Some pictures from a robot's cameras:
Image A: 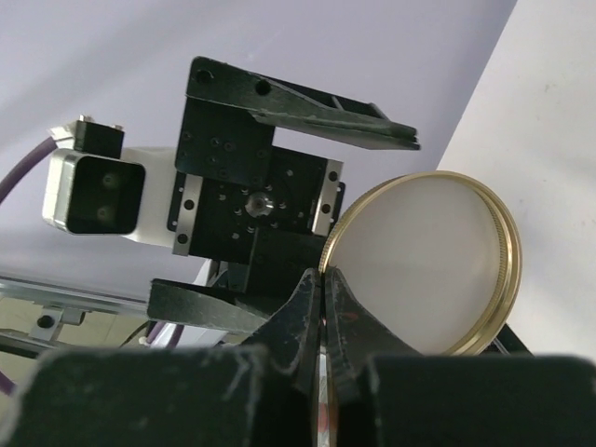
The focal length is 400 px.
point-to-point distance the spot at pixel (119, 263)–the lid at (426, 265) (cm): 69.0
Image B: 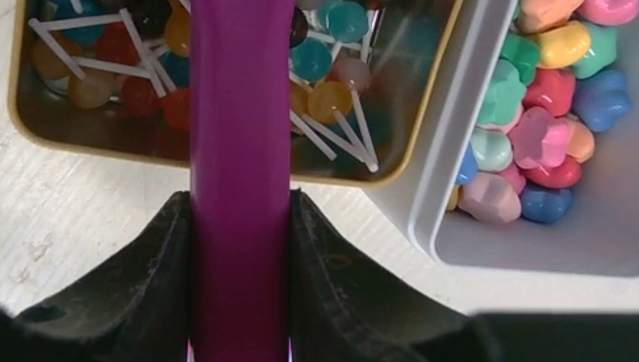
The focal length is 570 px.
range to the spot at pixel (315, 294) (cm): 8.7
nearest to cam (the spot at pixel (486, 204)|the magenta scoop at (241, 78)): magenta scoop at (241, 78)
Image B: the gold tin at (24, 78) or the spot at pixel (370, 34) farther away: spot at pixel (370, 34)
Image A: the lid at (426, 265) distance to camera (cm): 15.7
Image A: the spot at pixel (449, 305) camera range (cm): 16.1
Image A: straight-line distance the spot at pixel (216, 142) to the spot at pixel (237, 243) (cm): 6.0
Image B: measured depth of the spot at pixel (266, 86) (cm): 12.3
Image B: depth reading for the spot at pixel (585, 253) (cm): 22.4
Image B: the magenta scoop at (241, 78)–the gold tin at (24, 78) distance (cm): 6.1
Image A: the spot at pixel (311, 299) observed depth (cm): 10.8
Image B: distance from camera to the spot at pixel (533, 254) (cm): 20.9
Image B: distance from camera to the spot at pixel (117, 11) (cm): 16.0
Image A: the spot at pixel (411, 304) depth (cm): 15.8
